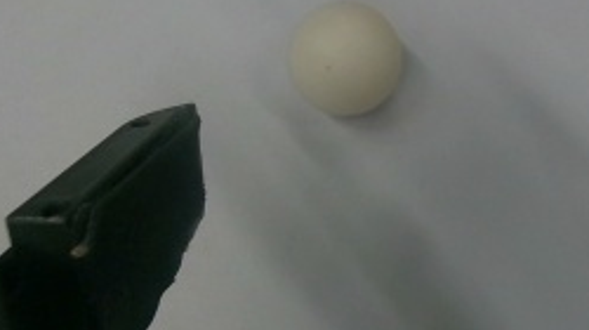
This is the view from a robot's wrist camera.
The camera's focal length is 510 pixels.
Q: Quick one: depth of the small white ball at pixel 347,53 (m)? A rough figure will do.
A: 0.16
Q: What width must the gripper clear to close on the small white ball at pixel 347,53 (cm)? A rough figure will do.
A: 4
